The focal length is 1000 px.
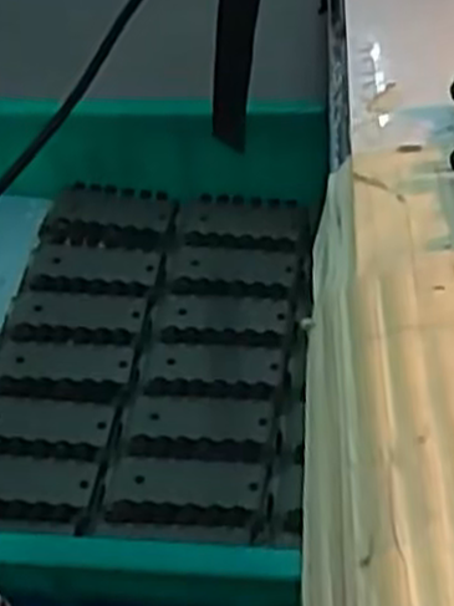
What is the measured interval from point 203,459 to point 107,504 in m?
0.060

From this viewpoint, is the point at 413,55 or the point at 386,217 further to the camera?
the point at 413,55

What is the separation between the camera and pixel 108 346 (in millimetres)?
652

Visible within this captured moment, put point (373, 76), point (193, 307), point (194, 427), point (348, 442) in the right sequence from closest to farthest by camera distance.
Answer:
point (348, 442)
point (373, 76)
point (194, 427)
point (193, 307)

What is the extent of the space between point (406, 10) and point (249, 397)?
0.249 m

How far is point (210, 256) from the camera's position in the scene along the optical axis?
697 millimetres

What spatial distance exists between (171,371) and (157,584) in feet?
0.595

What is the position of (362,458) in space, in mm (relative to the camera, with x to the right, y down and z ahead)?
(41, 48, 301)

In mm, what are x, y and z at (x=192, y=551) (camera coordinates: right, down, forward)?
(-16, 116, 465)

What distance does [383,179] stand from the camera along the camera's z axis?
0.395m

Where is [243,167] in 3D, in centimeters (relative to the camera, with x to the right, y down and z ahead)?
(1.2, -9.6, 71.3)

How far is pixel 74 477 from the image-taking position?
0.581 meters

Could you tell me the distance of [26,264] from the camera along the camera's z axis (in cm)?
72.2

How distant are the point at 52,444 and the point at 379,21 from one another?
305mm

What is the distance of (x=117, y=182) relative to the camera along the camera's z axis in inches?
29.51

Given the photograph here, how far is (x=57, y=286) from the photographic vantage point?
27.41 inches

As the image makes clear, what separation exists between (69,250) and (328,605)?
0.476 meters

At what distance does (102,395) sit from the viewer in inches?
24.57

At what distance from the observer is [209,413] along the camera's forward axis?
60.3 cm

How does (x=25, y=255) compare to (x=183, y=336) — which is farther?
(x=25, y=255)

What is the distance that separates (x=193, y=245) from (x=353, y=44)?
0.876 feet

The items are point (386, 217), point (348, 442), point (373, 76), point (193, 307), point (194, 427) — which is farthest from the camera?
point (193, 307)

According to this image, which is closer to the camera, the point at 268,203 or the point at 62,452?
the point at 62,452
